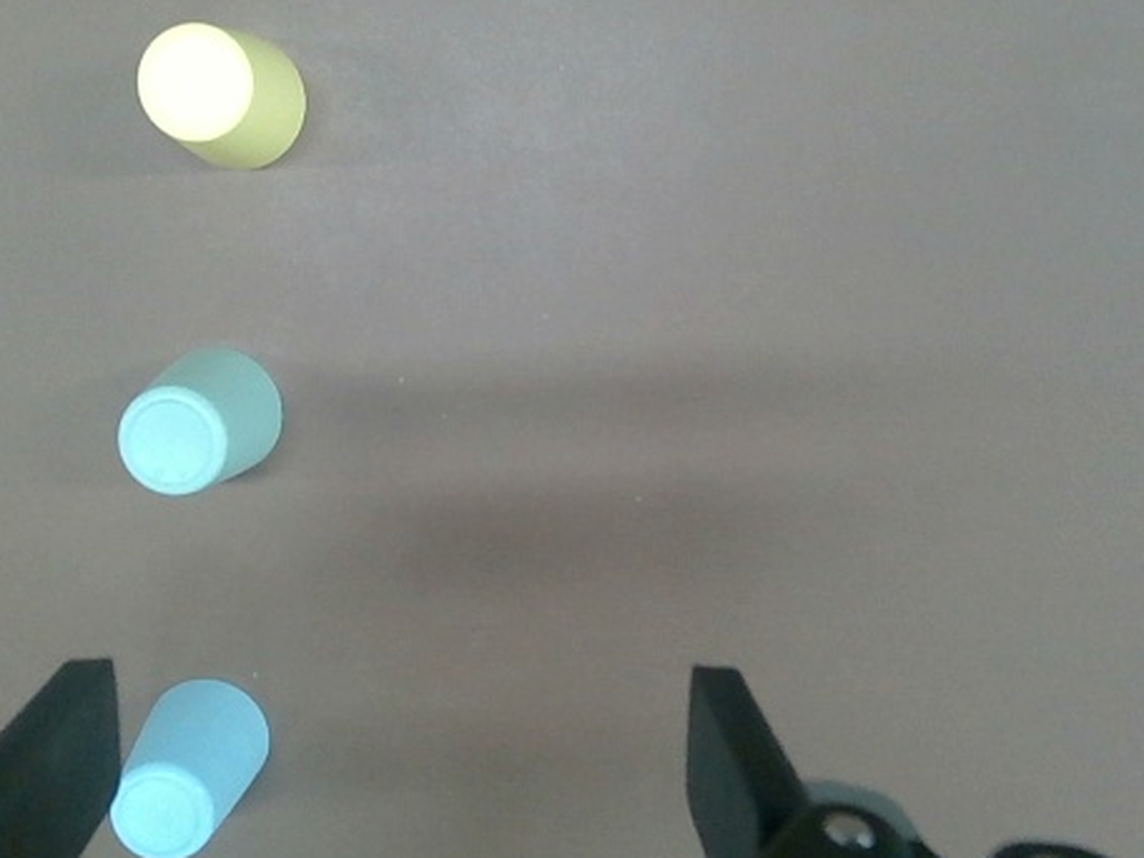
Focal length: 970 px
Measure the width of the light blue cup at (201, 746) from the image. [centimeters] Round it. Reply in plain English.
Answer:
roughly 6cm
